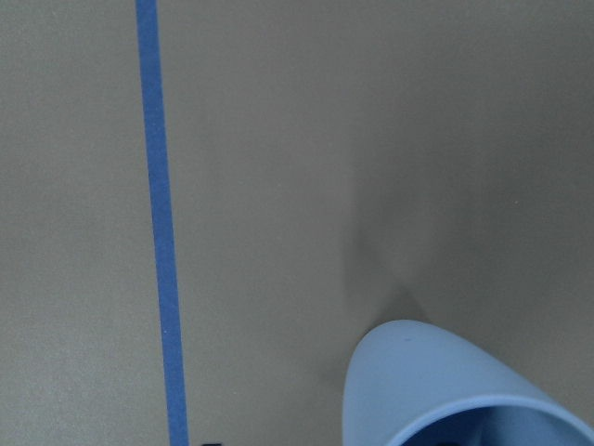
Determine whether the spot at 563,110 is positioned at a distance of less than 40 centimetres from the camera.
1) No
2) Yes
2) Yes
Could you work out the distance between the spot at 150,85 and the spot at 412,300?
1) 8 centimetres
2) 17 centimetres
2) 17 centimetres
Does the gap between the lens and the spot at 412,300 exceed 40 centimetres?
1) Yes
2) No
2) No
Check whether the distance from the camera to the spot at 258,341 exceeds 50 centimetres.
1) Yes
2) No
2) No
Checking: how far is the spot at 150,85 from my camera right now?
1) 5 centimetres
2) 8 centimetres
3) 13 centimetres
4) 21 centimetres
4) 21 centimetres
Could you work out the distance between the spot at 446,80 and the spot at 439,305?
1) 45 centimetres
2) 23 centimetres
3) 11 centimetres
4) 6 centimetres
3) 11 centimetres
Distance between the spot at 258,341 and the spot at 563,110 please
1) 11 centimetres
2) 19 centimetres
2) 19 centimetres
